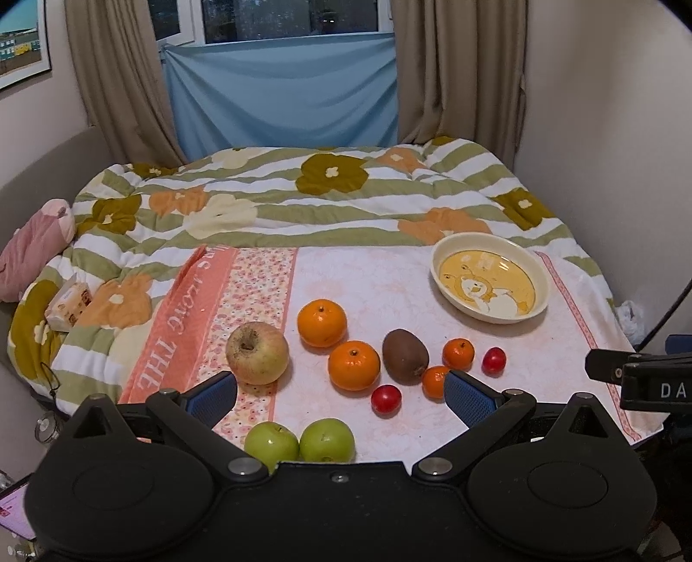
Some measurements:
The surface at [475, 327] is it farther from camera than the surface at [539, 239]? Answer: No
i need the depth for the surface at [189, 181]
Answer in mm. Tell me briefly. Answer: The camera is 1188 mm from the surface at [189, 181].
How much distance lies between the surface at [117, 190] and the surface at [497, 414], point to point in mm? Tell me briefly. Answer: Best guess: 1450 mm.
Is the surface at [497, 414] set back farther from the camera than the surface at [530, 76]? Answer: No
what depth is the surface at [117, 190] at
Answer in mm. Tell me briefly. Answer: Roughly 1047 mm.
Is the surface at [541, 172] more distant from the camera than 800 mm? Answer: Yes
